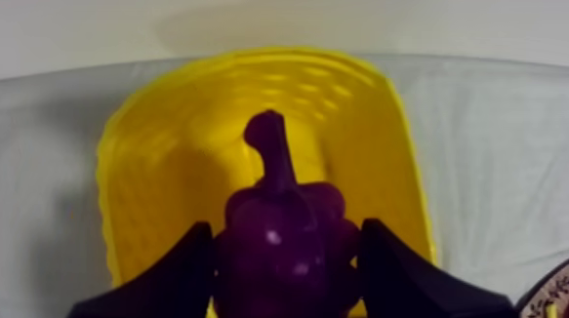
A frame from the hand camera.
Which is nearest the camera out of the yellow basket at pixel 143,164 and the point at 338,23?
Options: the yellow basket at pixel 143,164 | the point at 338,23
the yellow basket at pixel 143,164
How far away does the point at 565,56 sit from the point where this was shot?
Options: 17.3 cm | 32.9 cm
32.9 cm
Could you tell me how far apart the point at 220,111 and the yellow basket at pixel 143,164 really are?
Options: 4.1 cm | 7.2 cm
7.2 cm
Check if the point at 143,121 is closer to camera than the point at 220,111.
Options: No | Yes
Yes
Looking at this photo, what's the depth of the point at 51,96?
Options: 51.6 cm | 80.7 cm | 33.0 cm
33.0 cm
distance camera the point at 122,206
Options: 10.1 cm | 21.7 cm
21.7 cm
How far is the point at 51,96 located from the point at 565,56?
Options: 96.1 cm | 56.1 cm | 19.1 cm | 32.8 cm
56.1 cm
